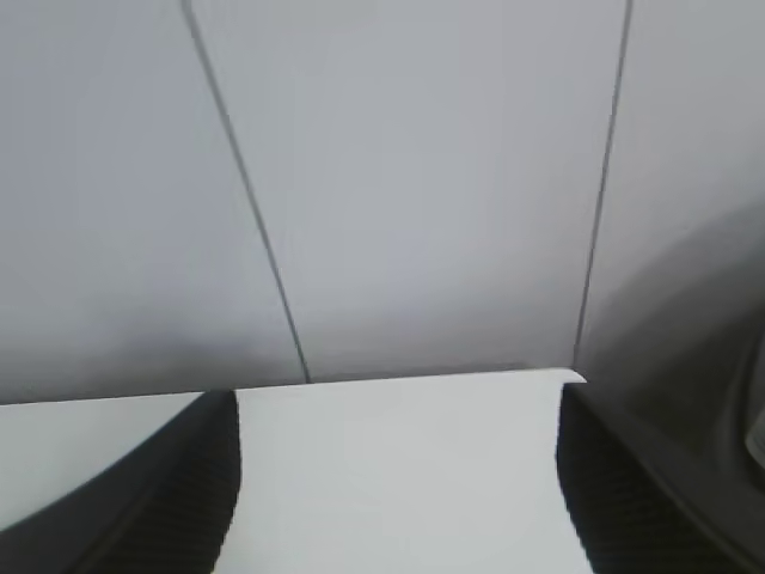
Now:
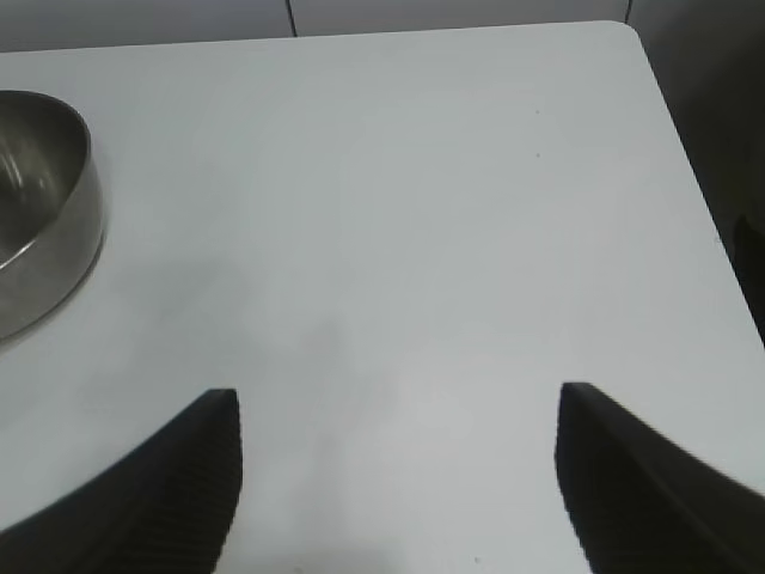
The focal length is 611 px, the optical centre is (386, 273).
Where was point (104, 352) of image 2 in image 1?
out of view
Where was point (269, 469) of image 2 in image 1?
out of view
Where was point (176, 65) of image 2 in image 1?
hidden
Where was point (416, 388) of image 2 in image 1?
out of view
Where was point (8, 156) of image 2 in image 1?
out of view
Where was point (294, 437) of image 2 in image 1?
out of view
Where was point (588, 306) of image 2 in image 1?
out of view
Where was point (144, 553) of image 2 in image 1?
on the gripper
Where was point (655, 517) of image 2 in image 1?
on the gripper
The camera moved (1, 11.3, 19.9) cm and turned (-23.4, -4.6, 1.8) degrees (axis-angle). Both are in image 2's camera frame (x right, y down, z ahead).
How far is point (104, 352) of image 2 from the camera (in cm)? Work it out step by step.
Match in image 1: out of view, so can't triangulate
Depth by eye ~ 38.1 cm
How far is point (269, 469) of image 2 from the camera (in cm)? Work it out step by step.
Match in image 1: out of view, so can't triangulate
Depth by eye ~ 33.2 cm
